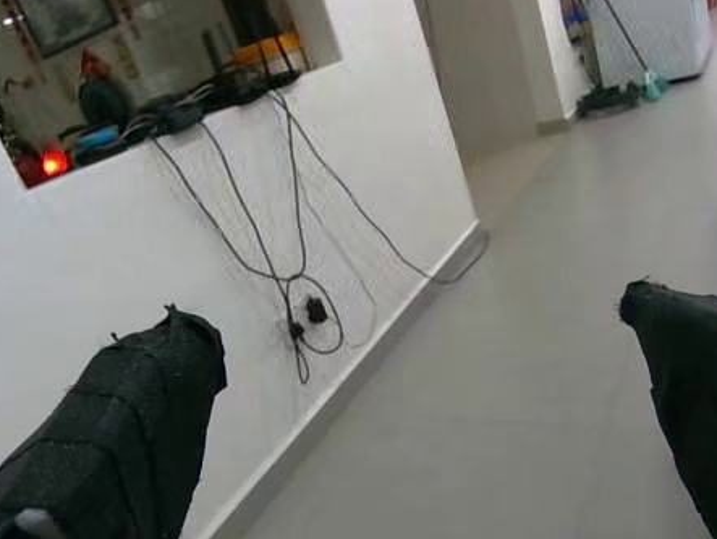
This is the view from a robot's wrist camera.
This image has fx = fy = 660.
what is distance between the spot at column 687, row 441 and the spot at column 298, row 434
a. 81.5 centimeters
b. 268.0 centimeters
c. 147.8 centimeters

c.

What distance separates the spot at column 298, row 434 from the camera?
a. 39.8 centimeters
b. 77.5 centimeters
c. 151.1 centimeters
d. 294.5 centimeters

c.

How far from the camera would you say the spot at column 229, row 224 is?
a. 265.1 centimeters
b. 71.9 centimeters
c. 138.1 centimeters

c.

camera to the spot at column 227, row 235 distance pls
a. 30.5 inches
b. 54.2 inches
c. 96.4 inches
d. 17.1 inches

b.

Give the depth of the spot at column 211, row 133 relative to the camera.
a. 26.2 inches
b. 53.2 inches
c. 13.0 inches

b.

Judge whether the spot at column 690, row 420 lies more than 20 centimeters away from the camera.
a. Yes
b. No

b.

